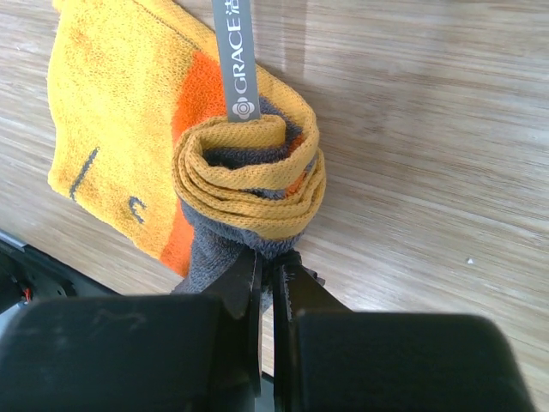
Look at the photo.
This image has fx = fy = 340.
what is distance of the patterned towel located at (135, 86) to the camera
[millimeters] about 152 mm
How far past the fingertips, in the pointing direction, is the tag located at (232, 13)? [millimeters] about 28 mm
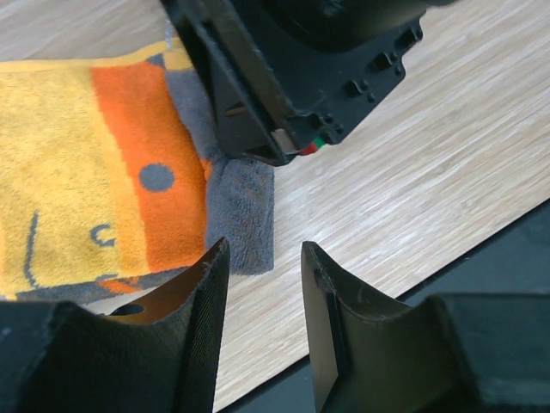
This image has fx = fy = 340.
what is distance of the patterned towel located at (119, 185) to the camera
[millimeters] about 203 mm
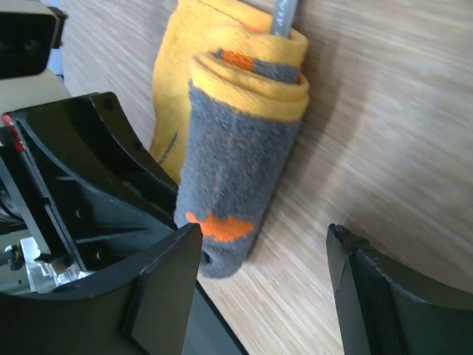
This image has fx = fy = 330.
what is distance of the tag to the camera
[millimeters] about 138 mm
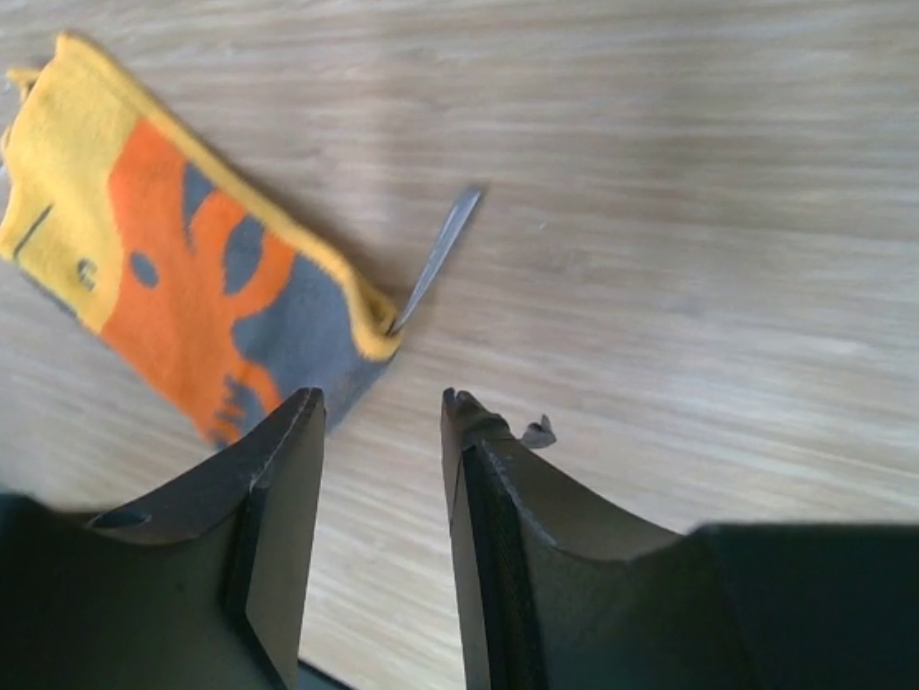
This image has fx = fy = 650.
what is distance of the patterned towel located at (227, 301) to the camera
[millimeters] about 288 mm
